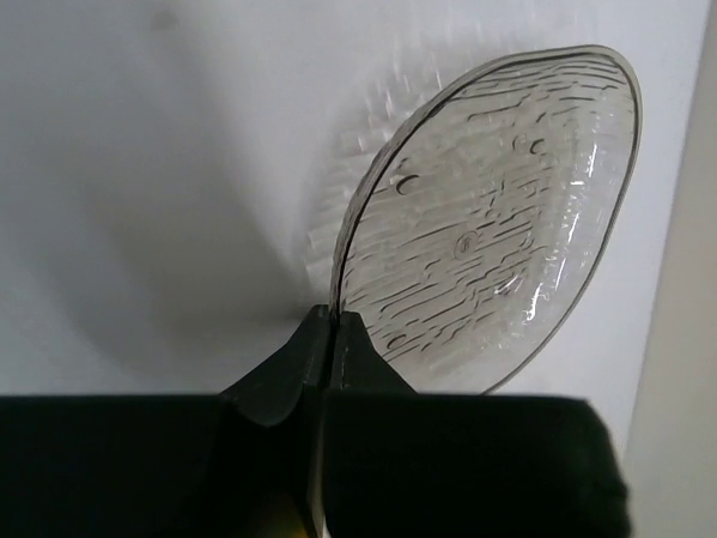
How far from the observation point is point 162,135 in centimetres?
10.2

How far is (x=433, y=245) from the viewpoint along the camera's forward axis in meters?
0.166

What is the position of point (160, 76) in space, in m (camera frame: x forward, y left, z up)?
(0.097, 0.041, 0.040)

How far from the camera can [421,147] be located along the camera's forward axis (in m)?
0.146

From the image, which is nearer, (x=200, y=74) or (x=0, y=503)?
(x=0, y=503)

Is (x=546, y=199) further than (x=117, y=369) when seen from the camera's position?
Yes

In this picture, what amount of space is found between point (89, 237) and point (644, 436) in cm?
59.7

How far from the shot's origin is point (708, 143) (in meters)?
0.276

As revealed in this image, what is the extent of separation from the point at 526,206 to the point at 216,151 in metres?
0.127

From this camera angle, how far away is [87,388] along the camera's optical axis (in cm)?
11.4

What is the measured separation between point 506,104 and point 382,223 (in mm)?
62

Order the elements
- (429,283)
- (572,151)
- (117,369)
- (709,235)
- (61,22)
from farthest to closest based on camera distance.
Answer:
1. (709,235)
2. (572,151)
3. (429,283)
4. (117,369)
5. (61,22)

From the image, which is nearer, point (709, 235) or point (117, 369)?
point (117, 369)

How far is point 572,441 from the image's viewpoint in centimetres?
3.2

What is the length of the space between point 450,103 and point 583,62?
0.245 ft

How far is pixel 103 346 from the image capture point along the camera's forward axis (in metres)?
0.112

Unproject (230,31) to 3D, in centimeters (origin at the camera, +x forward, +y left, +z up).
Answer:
(10.2, 2.8, 5.2)

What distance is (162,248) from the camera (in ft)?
0.367

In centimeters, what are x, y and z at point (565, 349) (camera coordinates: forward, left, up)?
(30.7, -13.5, -5.2)

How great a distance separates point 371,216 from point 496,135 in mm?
55

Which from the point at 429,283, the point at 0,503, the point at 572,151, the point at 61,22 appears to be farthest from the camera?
the point at 572,151

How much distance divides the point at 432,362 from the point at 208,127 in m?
0.129

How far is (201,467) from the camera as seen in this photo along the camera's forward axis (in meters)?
0.034
